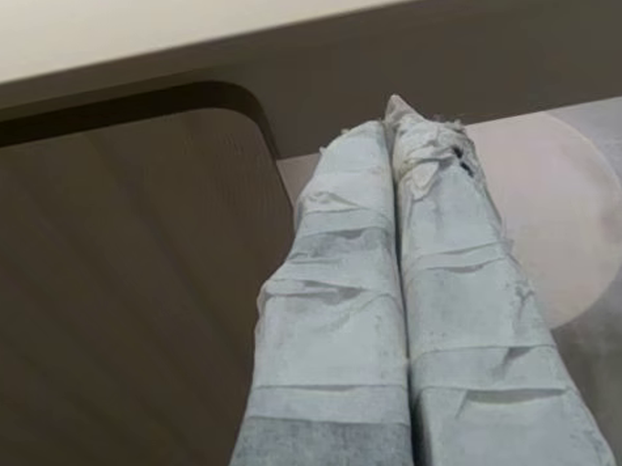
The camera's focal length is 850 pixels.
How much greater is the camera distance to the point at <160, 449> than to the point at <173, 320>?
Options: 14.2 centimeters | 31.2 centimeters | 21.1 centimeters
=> 21.1 centimeters
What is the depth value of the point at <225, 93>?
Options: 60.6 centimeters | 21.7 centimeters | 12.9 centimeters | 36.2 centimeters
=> 36.2 centimeters
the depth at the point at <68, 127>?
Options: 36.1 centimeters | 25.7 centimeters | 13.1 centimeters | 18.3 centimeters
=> 36.1 centimeters
